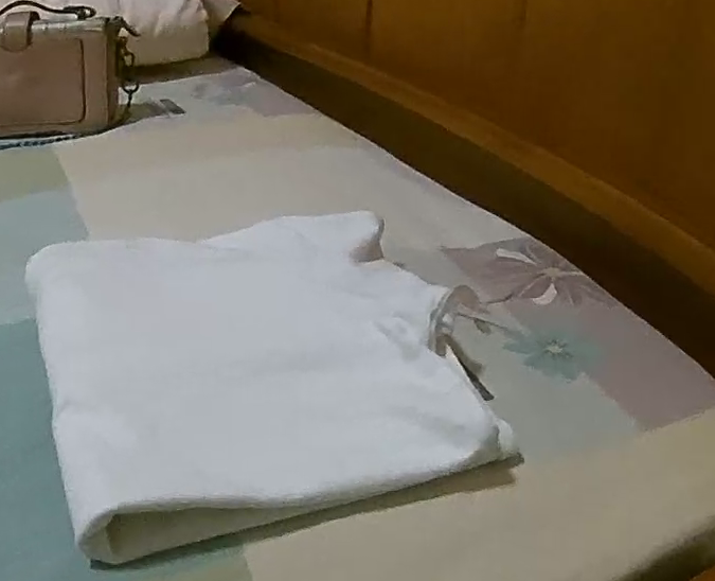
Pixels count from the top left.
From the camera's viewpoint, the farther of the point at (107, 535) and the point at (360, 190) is the point at (360, 190).
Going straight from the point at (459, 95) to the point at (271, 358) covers 398 millimetres.
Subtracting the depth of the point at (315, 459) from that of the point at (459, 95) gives 362 millimetres.
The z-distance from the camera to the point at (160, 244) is 481 millimetres.
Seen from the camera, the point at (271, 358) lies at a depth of 390 millimetres.
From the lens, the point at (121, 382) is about 365 millimetres away.
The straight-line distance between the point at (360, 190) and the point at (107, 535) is 441 millimetres.
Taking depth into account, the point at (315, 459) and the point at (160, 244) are 205 millimetres apart.
